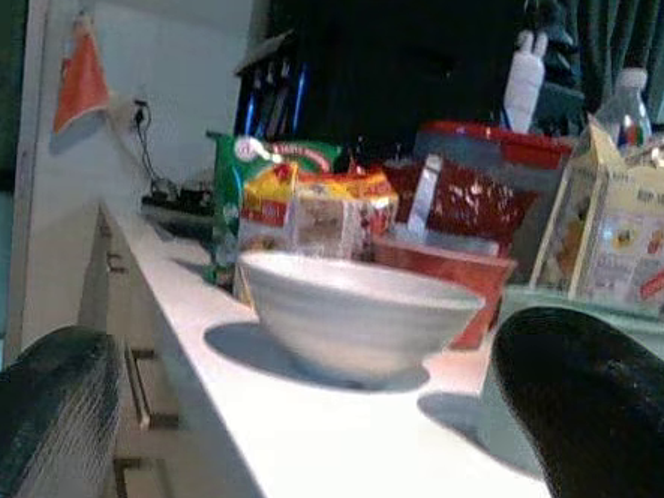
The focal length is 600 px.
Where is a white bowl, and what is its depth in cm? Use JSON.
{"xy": [358, 321], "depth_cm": 34.2}
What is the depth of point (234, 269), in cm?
64.4
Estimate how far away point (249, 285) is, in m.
0.382
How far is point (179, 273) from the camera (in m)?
0.703
